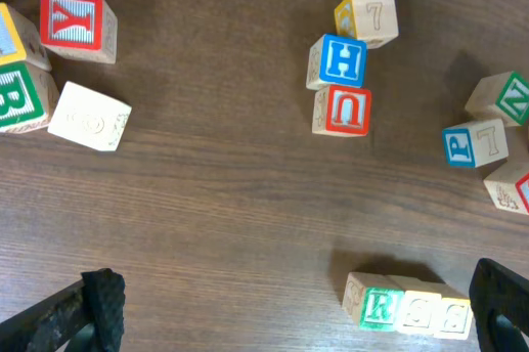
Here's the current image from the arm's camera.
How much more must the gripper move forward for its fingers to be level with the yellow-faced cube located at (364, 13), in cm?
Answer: Approximately 16.7 centimeters.
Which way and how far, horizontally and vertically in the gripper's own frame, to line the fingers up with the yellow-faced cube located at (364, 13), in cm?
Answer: The gripper should go 5.1 centimeters to the right and 6.8 centimeters up.
